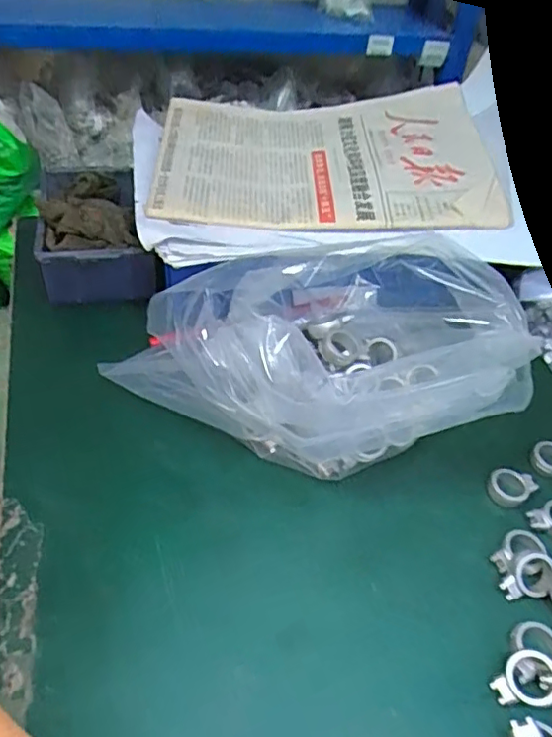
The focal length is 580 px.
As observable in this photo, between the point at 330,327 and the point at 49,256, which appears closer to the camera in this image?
the point at 330,327

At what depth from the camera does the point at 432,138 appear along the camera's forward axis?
1.640 ft

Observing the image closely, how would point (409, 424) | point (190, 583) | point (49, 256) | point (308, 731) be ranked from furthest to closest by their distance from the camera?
point (49, 256) → point (409, 424) → point (190, 583) → point (308, 731)

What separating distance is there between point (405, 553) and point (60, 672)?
0.203 metres

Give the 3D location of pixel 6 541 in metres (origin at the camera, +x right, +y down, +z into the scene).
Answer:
(-0.156, 0.100, 0.339)

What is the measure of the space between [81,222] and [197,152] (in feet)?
0.363

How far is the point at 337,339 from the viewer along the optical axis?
0.402m

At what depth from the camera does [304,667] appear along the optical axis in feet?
1.010

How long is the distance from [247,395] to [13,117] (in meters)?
2.002

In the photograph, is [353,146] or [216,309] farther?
[353,146]

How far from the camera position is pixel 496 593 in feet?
1.133

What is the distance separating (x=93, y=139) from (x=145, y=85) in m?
0.305

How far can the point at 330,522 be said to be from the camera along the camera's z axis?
0.370 meters

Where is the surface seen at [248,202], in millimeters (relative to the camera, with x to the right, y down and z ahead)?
(-21, -128, 452)

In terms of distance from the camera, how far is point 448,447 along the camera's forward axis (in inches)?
16.60

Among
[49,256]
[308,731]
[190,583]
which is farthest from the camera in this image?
[49,256]

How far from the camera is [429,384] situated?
0.367 m

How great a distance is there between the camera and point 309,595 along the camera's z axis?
33.6 centimetres

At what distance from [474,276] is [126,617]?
0.307 meters

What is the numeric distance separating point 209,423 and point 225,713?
174mm

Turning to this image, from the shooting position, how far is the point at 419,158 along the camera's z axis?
479 millimetres

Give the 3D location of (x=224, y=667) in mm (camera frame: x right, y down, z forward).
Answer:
(-27, 156, 304)
